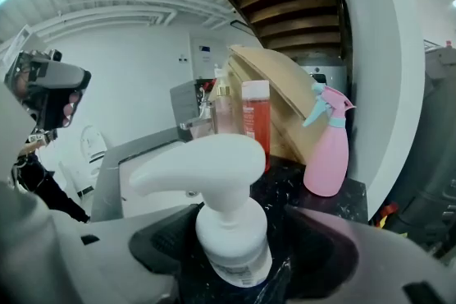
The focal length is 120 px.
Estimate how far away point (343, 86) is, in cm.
92.0
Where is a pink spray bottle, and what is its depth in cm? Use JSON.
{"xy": [328, 149], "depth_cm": 19.6}
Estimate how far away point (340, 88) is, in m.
0.922
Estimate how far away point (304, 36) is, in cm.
143.4
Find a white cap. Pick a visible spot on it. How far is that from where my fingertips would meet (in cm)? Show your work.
Where the fingertips would meet: pixel (232, 200), depth ≈ 10.7 cm
White cap: pixel (256, 90), depth ≈ 22.6 cm
Forward = object depth - fingertip depth = 22.6 - 10.7 = 11.9 cm
Right of the fingertips ≈ 3.8 cm
Down from the fingertips ≈ -15.3 cm
Total distance = √(forward² + right² + down²) = √(11.9² + 3.8² + (-15.3)²) = 19.8 cm
